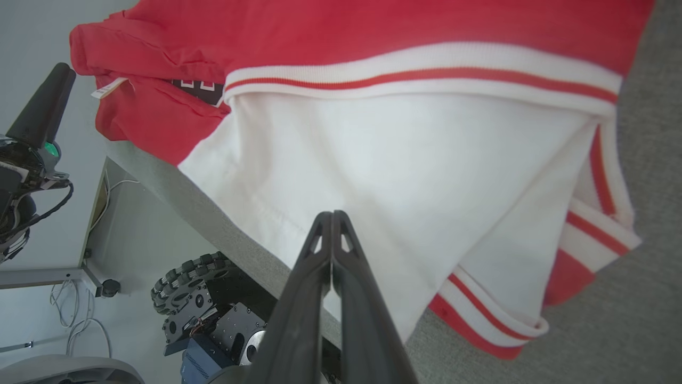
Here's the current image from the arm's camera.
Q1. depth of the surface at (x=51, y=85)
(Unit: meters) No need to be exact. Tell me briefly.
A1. The z-distance from the camera to the surface at (x=51, y=85) is 0.23 m.

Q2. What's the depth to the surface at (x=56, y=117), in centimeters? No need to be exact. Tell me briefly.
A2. Along the camera's viewing axis, the surface at (x=56, y=117) is 24 cm out.

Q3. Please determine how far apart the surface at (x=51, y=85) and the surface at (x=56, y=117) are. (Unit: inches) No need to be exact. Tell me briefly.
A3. The 3D distance between the surface at (x=51, y=85) and the surface at (x=56, y=117) comes to 1 in.

